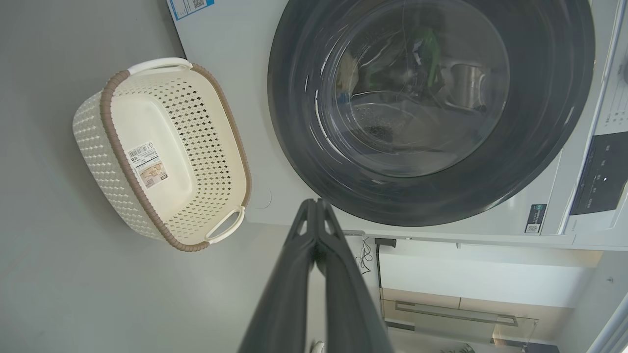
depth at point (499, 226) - 397mm.
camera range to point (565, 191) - 342mm.
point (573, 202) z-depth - 345mm.
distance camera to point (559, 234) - 379mm.
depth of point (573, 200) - 343mm.
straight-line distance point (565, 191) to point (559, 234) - 88mm.
